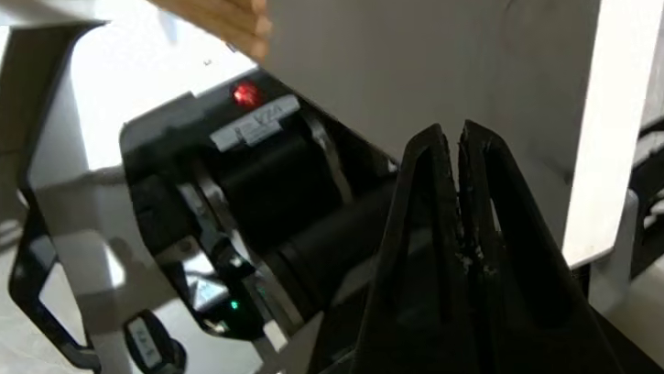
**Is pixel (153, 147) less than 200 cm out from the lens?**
yes

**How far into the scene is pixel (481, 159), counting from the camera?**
12 cm

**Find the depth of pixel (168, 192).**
67 cm

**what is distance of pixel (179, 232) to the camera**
69 cm

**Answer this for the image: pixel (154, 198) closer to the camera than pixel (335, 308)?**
no

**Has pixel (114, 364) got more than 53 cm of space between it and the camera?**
yes

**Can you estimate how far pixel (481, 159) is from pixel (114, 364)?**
73 cm

